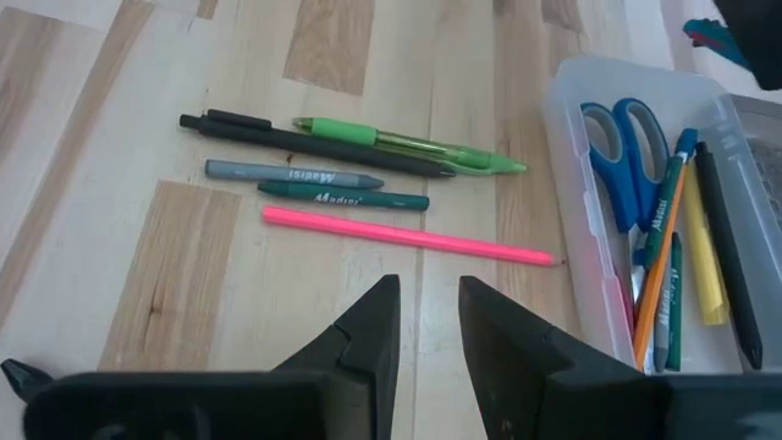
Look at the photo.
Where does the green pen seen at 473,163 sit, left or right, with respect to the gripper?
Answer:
Right.
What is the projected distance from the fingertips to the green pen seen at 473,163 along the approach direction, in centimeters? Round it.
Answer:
14 centimeters.
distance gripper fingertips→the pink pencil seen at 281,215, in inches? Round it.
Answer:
4 inches.
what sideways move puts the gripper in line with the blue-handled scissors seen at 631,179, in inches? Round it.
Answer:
6 inches to the right.
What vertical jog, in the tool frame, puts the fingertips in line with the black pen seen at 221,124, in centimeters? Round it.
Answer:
3 centimeters up.
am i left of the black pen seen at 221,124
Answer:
No.
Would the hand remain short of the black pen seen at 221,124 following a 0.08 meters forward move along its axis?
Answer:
Yes.
